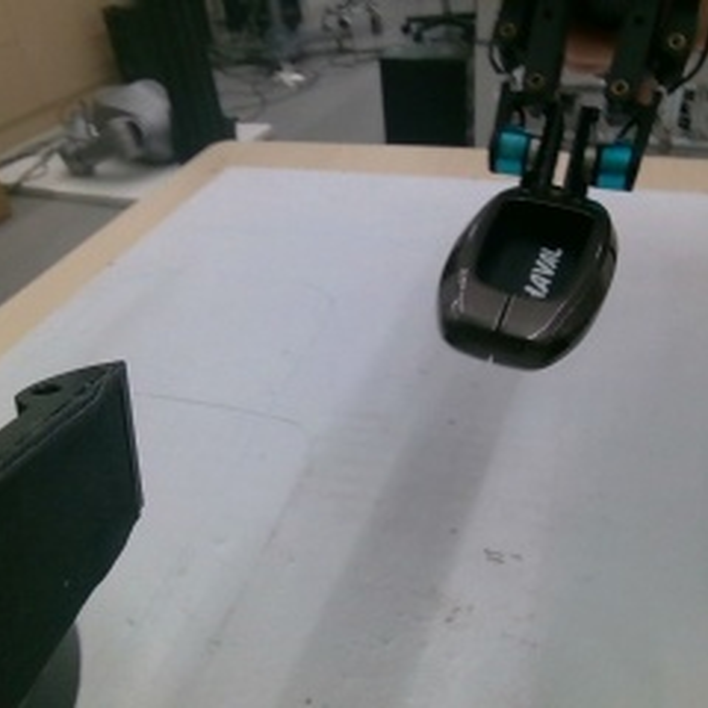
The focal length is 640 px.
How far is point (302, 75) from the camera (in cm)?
345.4
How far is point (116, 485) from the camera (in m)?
0.084
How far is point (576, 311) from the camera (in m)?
0.189
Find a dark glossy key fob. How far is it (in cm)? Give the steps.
Location: (532, 264)
Endpoints: (453, 251), (604, 302)
Span in the image = sqrt((604 - 453)^2 + (302 - 251)^2) = 159 px
Actual span ≈ 4.9 cm
Distance from the camera = focal length * actual span / span in the image = 640 * 4.9 / 159 = 19.7 cm
